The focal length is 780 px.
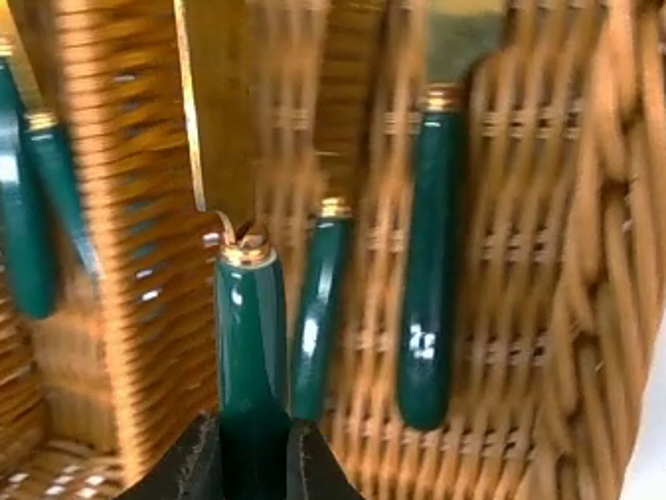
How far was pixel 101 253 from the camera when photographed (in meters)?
0.160

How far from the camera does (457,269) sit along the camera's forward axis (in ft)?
0.611

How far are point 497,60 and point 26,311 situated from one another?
158mm

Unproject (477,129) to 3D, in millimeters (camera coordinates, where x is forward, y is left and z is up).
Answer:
(176, -31, 26)

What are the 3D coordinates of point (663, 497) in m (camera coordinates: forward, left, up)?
(0.205, -0.088, -0.066)

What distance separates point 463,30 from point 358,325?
0.258ft

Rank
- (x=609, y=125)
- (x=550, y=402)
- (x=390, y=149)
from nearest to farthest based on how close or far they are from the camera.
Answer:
(x=609, y=125) → (x=550, y=402) → (x=390, y=149)

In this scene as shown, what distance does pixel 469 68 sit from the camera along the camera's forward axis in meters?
0.171

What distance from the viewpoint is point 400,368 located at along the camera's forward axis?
19.5 cm

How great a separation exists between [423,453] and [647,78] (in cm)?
13.2

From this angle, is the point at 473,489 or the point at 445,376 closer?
the point at 445,376

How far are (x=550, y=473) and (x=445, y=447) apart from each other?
0.230 feet

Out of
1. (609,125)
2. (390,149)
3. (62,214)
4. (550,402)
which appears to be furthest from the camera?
(62,214)

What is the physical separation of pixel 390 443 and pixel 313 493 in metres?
0.122

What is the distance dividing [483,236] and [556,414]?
0.057 metres

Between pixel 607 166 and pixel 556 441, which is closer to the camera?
pixel 607 166

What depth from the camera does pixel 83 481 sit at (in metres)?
0.252

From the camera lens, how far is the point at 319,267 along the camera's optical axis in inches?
7.70

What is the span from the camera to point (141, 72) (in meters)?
0.159

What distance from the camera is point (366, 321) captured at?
0.669ft

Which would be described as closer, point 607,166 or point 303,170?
point 607,166

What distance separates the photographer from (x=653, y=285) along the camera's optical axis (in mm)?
122

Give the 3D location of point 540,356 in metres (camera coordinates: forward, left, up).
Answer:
(0.191, -0.050, -0.026)
